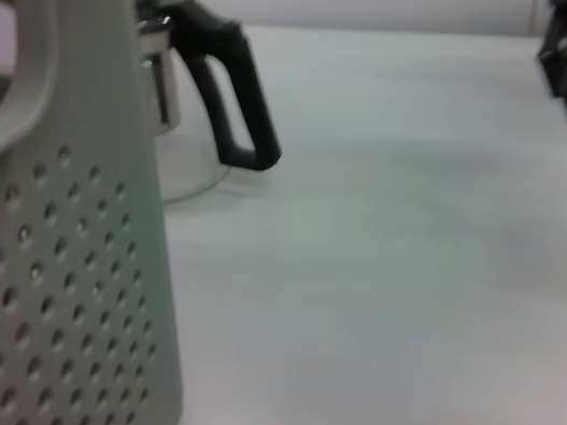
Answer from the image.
* **the spot at pixel 17,330 camera range:** 15 cm
* **the spot at pixel 227,46 depth (from camera):** 37 cm
* **range to the spot at pixel 131,285:** 20 cm
* **the spot at pixel 17,330 to the spot at pixel 131,51 dist:** 8 cm
